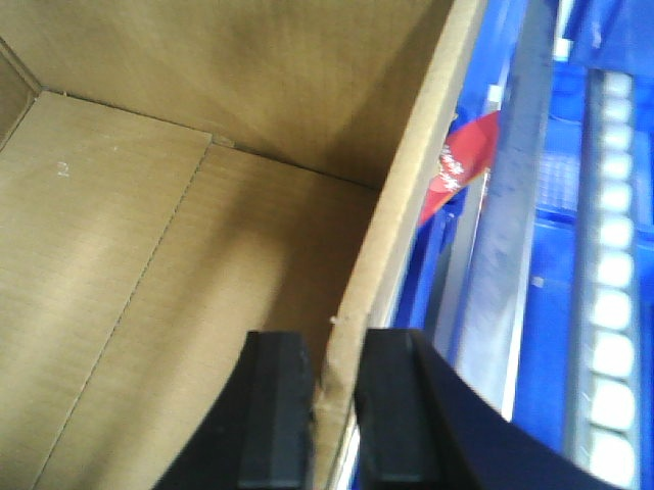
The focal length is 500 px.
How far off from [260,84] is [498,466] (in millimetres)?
252

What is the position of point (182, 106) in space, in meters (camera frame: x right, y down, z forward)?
(-0.096, -0.082, 0.337)

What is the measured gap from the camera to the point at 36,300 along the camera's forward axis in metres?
0.313

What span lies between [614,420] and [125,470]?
29.5 cm

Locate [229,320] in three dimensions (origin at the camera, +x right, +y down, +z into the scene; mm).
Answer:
(-59, 55, 305)

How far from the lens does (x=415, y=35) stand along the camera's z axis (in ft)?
0.686

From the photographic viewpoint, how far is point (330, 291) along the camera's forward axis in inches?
12.40

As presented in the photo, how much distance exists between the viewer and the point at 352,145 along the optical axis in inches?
12.04

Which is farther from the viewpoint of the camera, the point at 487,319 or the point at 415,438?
the point at 487,319

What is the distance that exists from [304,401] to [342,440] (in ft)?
0.080

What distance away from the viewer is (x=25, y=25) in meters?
0.306

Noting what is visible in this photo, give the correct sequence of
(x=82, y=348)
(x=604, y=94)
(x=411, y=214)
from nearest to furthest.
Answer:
(x=411, y=214) < (x=82, y=348) < (x=604, y=94)

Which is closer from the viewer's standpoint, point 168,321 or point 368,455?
point 368,455

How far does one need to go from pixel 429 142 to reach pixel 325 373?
0.196ft

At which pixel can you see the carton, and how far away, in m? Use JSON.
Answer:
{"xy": [153, 256], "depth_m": 0.325}

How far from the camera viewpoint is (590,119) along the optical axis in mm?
485

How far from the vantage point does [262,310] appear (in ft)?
1.008

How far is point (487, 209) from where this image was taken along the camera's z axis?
37.9cm
